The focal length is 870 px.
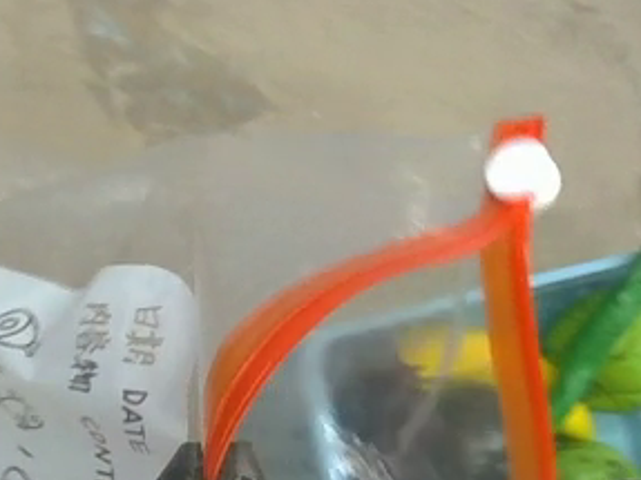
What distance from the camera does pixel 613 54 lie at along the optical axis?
643 mm

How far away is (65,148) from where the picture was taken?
1.261ft

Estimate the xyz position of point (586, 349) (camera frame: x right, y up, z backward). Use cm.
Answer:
(13.4, -5.6, -44.7)

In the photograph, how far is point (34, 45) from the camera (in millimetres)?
389

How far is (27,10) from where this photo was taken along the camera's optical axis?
0.391 m

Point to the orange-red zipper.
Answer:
(309, 298)

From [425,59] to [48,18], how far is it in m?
0.229

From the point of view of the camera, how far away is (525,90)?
57.7cm

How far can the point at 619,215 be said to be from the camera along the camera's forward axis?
1.975ft

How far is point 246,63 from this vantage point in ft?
1.488

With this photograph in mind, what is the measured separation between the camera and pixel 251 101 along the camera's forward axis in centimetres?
44.9

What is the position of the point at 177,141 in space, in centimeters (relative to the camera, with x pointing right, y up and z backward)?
(-6.9, 4.6, -41.8)
